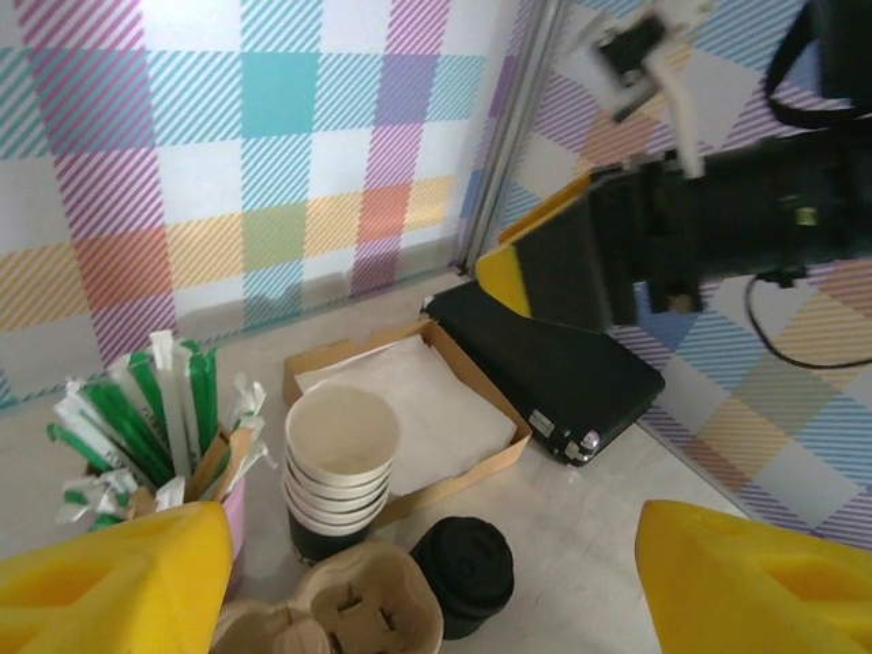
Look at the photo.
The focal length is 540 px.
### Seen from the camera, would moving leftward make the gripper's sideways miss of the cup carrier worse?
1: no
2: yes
1

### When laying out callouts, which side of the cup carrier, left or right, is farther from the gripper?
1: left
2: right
1

